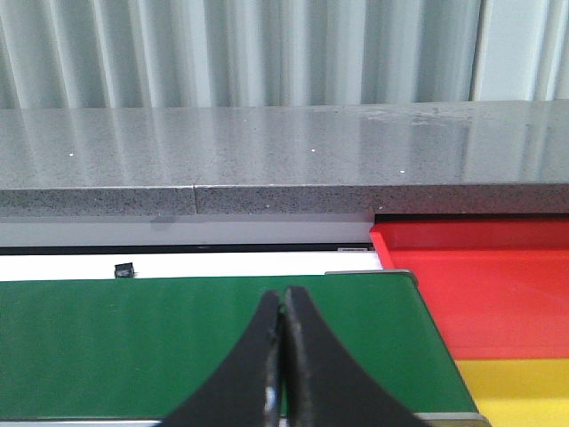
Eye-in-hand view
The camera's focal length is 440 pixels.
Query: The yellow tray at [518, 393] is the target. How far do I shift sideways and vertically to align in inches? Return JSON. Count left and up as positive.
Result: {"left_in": -6.8, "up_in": -7.0}
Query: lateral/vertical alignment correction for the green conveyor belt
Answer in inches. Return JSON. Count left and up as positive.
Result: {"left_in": 5.2, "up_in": -5.0}
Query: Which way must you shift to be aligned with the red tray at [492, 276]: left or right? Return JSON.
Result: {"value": "right"}
